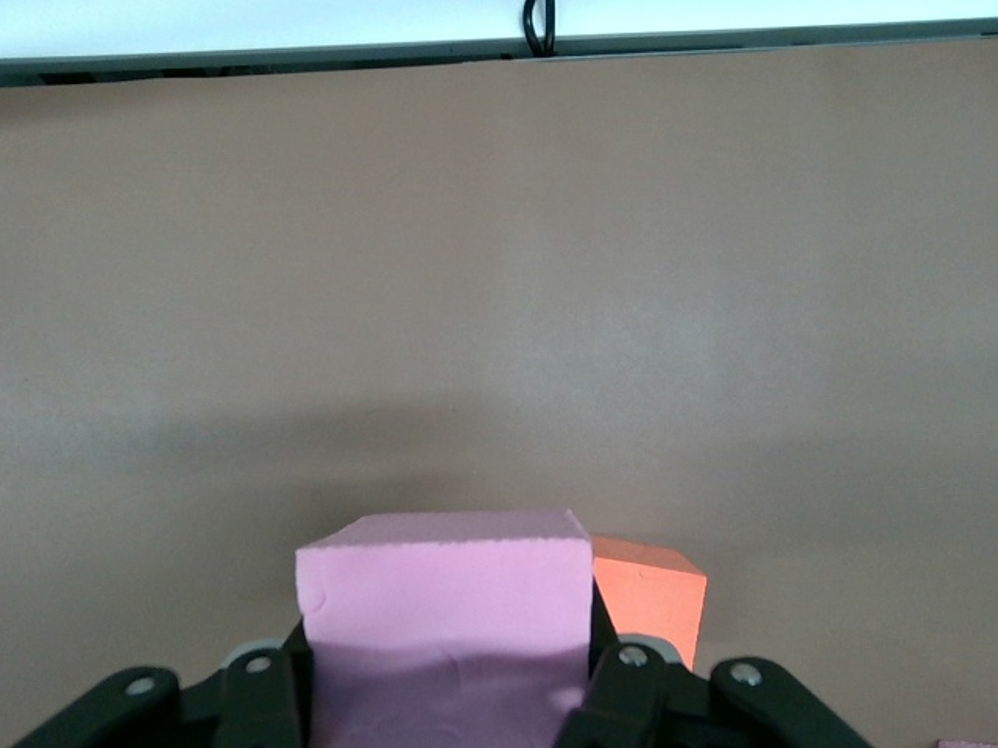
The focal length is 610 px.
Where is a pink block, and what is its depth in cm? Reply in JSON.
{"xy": [448, 619], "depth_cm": 12.7}
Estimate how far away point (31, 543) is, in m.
0.37
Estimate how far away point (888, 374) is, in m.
0.39
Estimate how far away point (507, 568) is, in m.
0.13
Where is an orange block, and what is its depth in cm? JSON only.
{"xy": [652, 591], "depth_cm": 32.1}
